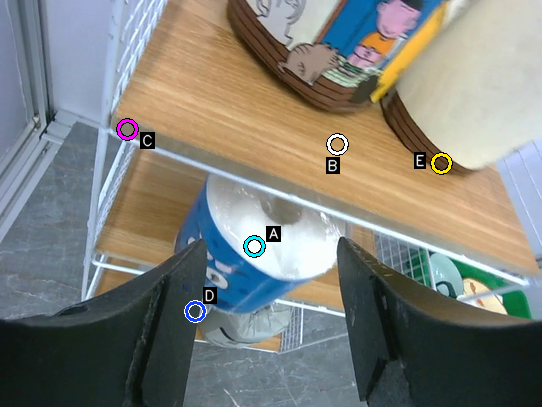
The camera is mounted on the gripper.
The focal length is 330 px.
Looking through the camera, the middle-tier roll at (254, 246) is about 21cm away.
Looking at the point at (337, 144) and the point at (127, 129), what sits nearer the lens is the point at (127, 129).
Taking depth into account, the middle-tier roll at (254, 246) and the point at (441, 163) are 14cm apart.
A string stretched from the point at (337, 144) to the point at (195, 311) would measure 12cm.
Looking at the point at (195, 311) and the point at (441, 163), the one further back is the point at (441, 163).
